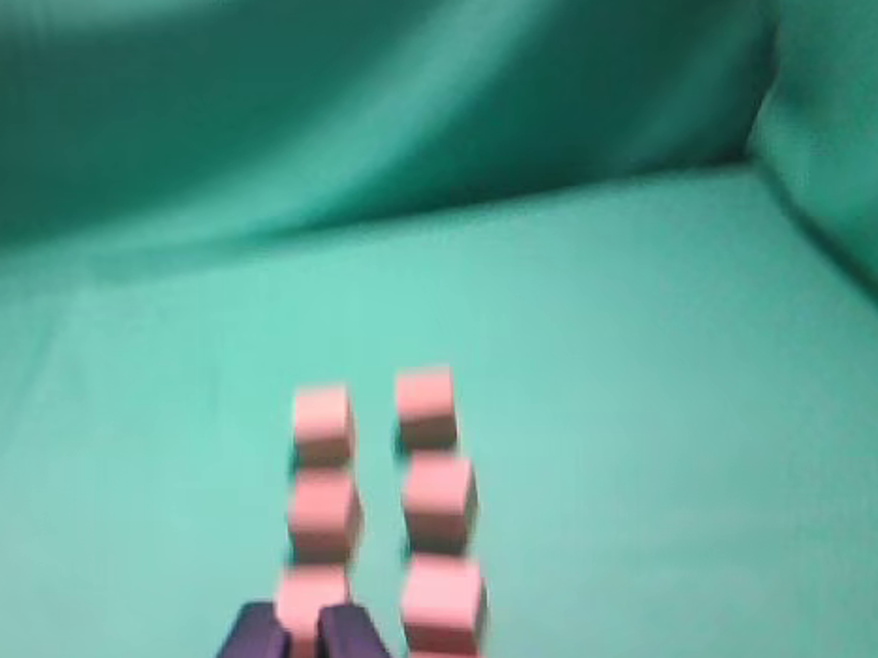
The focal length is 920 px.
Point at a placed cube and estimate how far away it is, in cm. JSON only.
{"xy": [442, 604], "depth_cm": 38.7}
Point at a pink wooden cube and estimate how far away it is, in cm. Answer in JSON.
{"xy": [422, 390], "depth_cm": 49.9}
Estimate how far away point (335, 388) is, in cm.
56.0
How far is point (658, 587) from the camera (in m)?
0.402
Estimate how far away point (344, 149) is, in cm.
69.4
